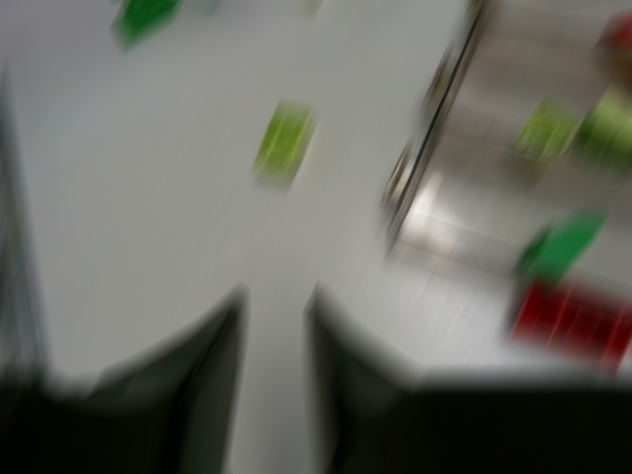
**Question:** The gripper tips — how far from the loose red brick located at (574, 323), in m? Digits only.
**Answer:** 0.206

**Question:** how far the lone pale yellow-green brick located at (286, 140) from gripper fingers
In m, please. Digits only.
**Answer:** 0.224

